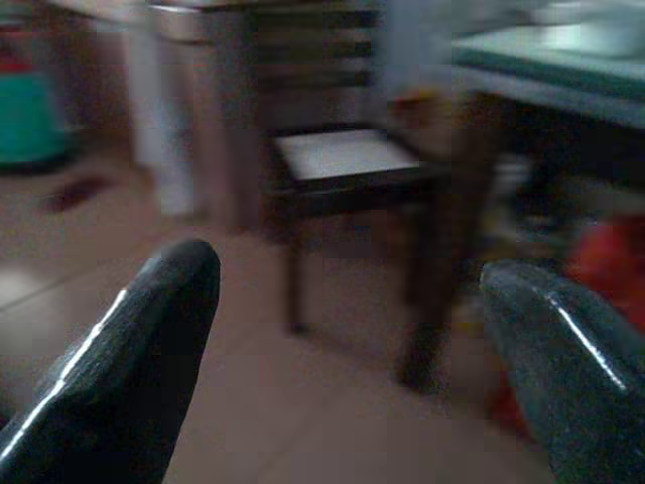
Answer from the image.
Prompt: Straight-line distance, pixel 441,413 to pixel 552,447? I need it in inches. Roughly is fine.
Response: 36 in.

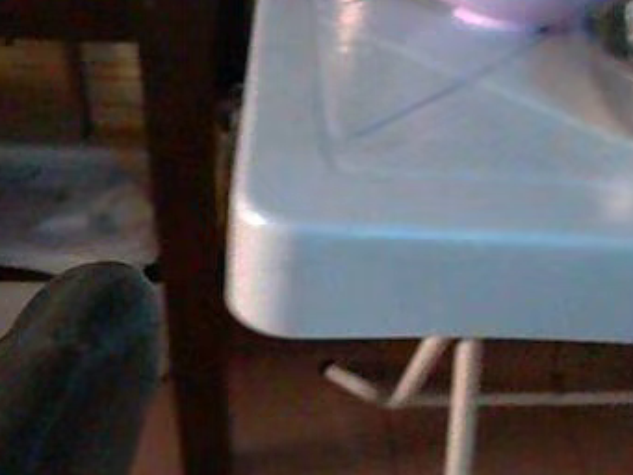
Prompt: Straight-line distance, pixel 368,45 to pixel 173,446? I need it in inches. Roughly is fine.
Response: 31 in.

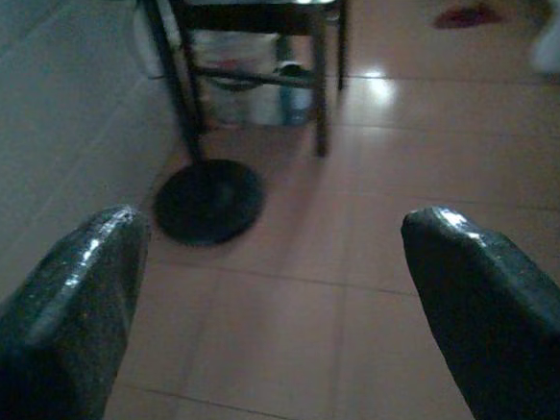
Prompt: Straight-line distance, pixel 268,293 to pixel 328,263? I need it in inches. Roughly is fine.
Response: 6 in.

